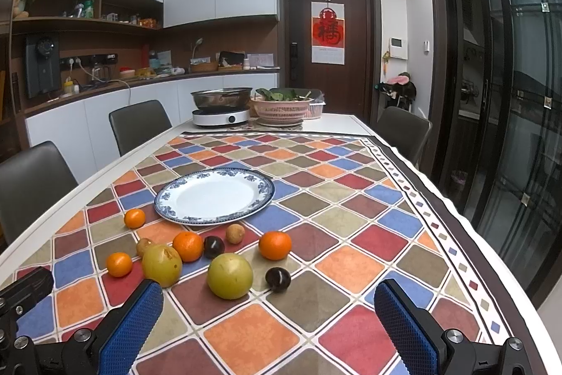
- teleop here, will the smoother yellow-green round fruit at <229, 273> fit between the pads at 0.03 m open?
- No
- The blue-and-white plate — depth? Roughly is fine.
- 0.46 m
